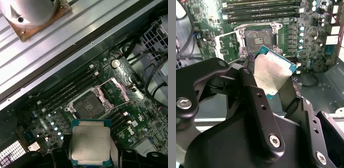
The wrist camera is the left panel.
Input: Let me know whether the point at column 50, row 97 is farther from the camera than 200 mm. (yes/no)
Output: Yes.
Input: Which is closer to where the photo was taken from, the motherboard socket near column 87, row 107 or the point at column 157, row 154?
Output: point at column 157, row 154
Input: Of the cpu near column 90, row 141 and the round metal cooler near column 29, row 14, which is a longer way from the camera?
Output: round metal cooler
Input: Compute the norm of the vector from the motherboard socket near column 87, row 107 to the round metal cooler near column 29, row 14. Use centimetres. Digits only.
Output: 25.2
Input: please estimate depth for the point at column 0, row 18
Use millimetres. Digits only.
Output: 369
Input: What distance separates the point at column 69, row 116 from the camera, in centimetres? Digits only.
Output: 33.1
